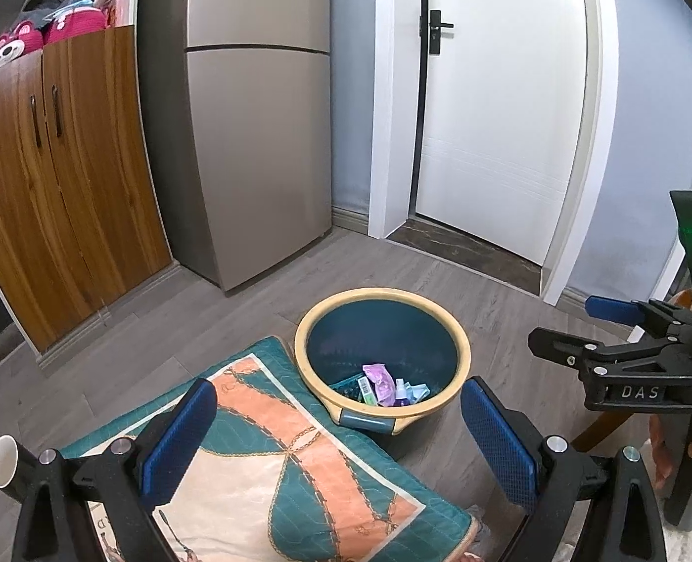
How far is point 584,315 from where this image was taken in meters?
0.852

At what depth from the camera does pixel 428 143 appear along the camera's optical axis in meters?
1.284

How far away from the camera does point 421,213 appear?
4.886 ft

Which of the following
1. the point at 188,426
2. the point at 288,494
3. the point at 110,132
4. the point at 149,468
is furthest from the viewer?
the point at 110,132

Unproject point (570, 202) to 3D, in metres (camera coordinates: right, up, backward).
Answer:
(0.804, 0.294, -0.849)

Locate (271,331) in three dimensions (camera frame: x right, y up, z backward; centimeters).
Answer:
(-20.6, -13.9, -81.9)

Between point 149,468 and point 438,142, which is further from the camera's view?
point 438,142

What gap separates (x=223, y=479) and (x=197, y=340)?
1.856 ft

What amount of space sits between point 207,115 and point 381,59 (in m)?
0.643

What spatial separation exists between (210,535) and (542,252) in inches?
55.46

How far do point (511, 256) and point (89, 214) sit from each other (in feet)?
5.184

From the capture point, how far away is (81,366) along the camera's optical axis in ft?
2.108

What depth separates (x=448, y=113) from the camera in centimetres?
114.7

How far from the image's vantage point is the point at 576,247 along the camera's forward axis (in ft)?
2.618

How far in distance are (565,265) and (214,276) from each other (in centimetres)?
117.2

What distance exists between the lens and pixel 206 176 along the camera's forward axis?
70.6 centimetres

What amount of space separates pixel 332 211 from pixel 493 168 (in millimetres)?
738

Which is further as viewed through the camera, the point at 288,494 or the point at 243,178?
the point at 243,178

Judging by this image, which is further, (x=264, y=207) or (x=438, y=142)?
(x=438, y=142)

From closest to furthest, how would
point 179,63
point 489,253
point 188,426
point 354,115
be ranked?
point 188,426
point 179,63
point 354,115
point 489,253

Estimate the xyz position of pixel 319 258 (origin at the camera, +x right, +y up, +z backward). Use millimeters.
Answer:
(-98, 86, -1137)

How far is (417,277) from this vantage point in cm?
104.8

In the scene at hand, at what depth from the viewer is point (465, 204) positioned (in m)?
1.302
